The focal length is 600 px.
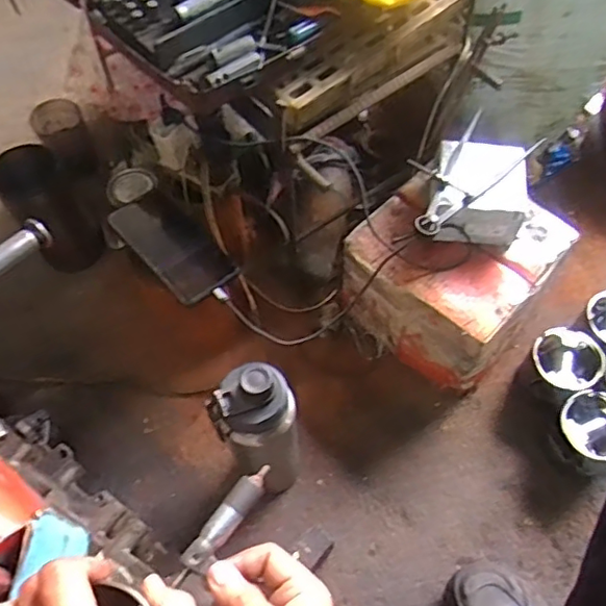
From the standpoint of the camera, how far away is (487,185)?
2.404ft

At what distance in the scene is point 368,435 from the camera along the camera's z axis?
79.9 cm

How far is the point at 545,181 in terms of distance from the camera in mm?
1010

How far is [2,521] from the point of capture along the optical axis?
0.39 metres

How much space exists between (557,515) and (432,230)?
1.308ft

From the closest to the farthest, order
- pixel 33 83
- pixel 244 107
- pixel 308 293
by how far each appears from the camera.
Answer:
pixel 244 107 → pixel 308 293 → pixel 33 83

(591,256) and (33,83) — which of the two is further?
(33,83)

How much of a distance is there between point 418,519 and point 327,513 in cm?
11.6

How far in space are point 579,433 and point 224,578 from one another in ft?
1.70

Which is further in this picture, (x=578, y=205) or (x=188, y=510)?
(x=578, y=205)

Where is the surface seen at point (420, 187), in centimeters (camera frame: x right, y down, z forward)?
(15.2, -14.6, 77.4)

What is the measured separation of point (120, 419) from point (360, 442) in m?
0.33

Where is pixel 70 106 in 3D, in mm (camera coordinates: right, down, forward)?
(-360, -303, 978)

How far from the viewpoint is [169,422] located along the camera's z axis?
2.651 ft

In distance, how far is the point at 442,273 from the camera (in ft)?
2.34

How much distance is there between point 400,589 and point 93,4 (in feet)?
2.40

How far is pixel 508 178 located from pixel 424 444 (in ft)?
1.18

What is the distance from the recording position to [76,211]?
89.1cm

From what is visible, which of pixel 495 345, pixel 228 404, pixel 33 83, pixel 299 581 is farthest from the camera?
pixel 33 83

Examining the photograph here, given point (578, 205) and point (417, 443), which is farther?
point (578, 205)

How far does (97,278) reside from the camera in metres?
0.93

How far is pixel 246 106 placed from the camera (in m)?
0.68

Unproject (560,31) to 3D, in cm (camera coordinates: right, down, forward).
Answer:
(37.9, -39.5, 88.8)
